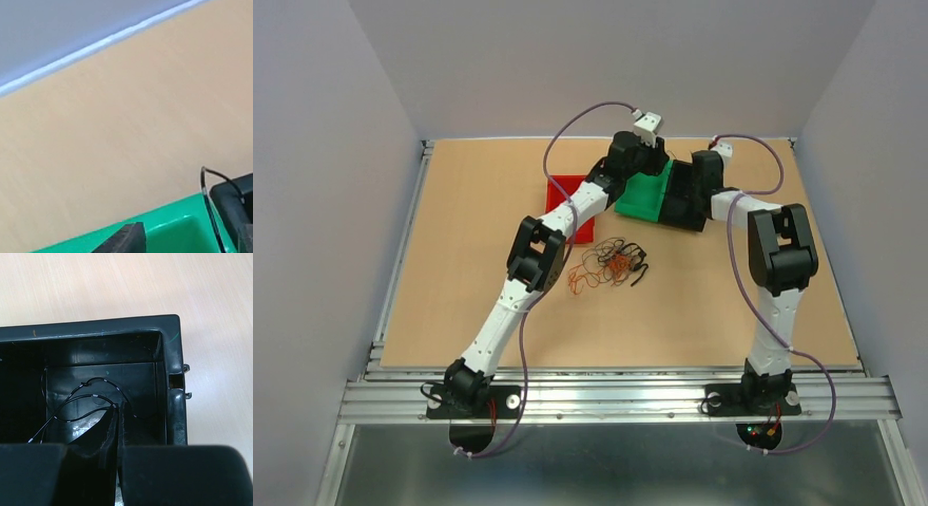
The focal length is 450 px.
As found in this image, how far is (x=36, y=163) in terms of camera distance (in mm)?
289

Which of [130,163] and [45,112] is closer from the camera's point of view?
[130,163]

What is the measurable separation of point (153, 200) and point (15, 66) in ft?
0.424

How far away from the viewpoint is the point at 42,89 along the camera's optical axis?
0.322m

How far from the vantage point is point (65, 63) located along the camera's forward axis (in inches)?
13.22

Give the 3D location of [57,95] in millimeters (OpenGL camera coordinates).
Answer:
(-45, 20, -320)

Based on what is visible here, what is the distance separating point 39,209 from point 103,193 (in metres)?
0.038

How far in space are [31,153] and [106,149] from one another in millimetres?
46

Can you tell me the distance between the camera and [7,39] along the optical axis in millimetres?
301

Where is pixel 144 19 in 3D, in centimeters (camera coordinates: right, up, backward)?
(1.5, 8.3, -36.5)

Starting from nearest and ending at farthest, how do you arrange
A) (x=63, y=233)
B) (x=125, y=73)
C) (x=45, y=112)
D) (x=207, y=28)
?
(x=63, y=233), (x=45, y=112), (x=125, y=73), (x=207, y=28)

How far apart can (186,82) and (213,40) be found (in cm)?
5.0

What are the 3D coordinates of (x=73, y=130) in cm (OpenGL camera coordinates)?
(-3.4, -0.3, -30.4)

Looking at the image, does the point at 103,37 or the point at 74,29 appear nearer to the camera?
the point at 74,29

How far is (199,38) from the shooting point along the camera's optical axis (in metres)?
0.358

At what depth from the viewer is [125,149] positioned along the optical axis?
29.7 centimetres

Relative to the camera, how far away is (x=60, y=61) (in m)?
0.337

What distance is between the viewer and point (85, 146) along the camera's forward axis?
297 millimetres

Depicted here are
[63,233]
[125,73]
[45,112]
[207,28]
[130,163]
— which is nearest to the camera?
[63,233]

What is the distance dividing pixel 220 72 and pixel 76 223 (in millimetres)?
158

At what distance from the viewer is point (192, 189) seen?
282 millimetres

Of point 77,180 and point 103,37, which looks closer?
point 77,180
